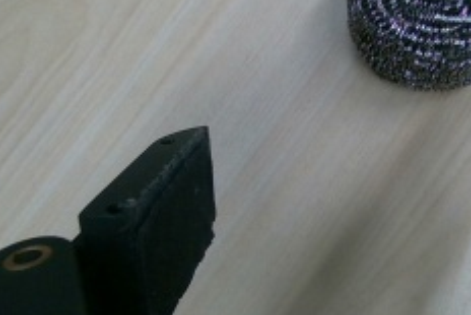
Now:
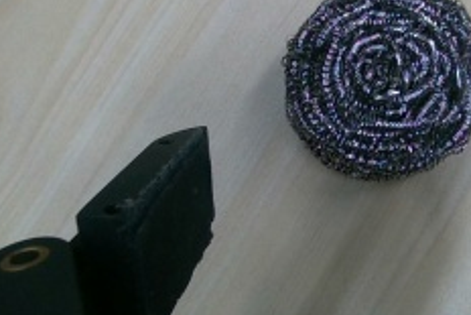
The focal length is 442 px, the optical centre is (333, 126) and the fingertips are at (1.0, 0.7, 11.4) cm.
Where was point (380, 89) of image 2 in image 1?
out of view
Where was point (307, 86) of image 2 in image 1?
out of view
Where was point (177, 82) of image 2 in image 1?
out of view
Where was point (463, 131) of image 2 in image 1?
out of view
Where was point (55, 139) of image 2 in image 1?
[133, 43]
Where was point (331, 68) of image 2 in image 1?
out of view
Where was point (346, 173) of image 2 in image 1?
[397, 79]
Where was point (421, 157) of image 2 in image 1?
out of view
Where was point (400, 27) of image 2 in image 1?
out of view
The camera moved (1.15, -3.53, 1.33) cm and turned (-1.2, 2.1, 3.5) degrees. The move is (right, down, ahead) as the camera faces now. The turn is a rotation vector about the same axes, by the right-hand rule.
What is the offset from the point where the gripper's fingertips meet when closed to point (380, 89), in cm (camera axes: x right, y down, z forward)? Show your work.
Same point in image 1: out of view, so can't triangulate
Depth by eye ~ 11.6 cm
Right of the camera = (x - centre x) * depth / focal length = (380 - 333) * 11.6 / 442 = 1.2 cm
Down from the camera = (y - centre y) * depth / focal length = (89 - 126) * 11.6 / 442 = -1.0 cm
Offset = (right, down, depth) - fingertips = (1.2, -1.0, 11.6) - (1.0, 0.7, 11.4) = (0.2, -1.7, 0.2) cm
Would closing now pinch that exact spot? maybe
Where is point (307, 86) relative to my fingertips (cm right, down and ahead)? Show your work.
Same point in image 1: out of view, so can't triangulate
Depth by eye ~ 12.2 cm
Right of the camera = (x - centre x) * depth / focal length = (307 - 333) * 12.2 / 442 = -0.7 cm
Down from the camera = (y - centre y) * depth / focal length = (86 - 126) * 12.2 / 442 = -1.1 cm
Offset = (right, down, depth) - fingertips = (-0.7, -1.1, 12.2) - (1.0, 0.7, 11.4) = (-1.7, -1.8, 0.8) cm
Would closing now pinch that exact spot? maybe
